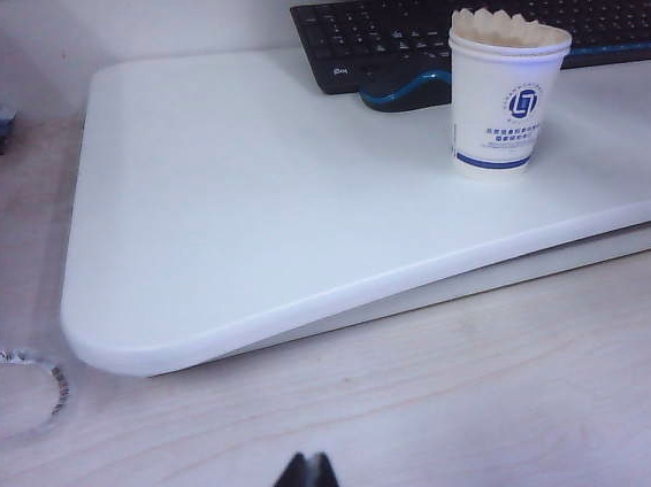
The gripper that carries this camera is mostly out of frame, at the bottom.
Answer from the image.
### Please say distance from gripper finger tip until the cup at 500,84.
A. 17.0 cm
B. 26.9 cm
B.

